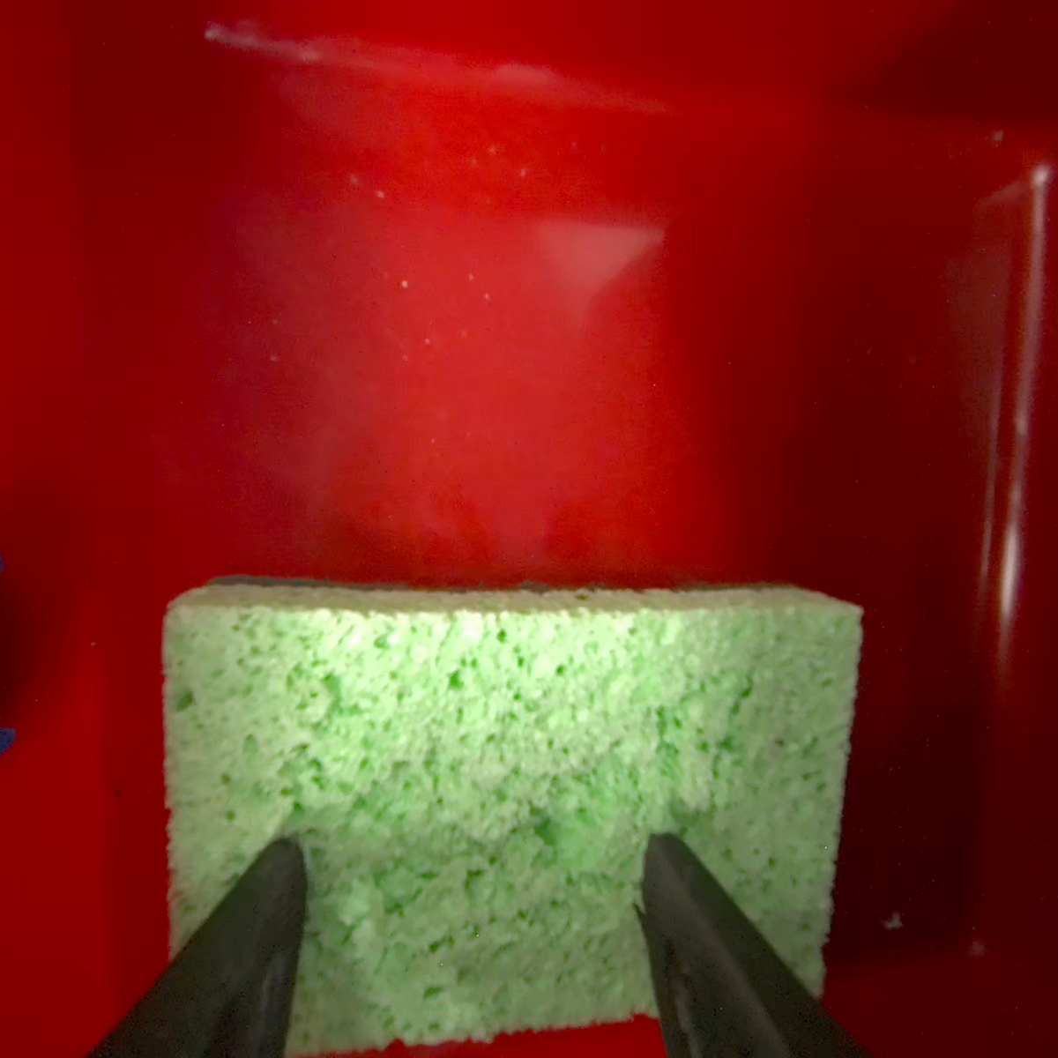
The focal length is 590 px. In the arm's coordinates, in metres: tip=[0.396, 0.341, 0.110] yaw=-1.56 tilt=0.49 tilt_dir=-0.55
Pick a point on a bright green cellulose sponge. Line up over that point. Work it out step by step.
Bright green cellulose sponge: pixel (472, 743)
Where the gripper would land: (480, 863)
Error right in the image ≈ -0.003 m
Error up in the image ≈ 0.021 m
Image right, in the arm's axes = (cos(yaw), sin(yaw)) = (cos(-1.56), sin(-1.56)) = (0.011, -1.000)
Image up, in the arm's axes = (-sin(yaw), cos(yaw)) = (1.000, 0.011)
Move = error right * image right + error up * image up = -0.003 * (0.011, -1.000) + 0.021 * (1.000, 0.011) = (0.021, 0.003) m
New position = tip + move = (0.396, 0.341) + (0.021, 0.003) = (0.417, 0.344) m
Length of the move = sqrt(0.021^2 + 0.003^2) = 0.021 m
Lined up to begin with (within 0.02 m)? 0.021 >= 0.02, so no
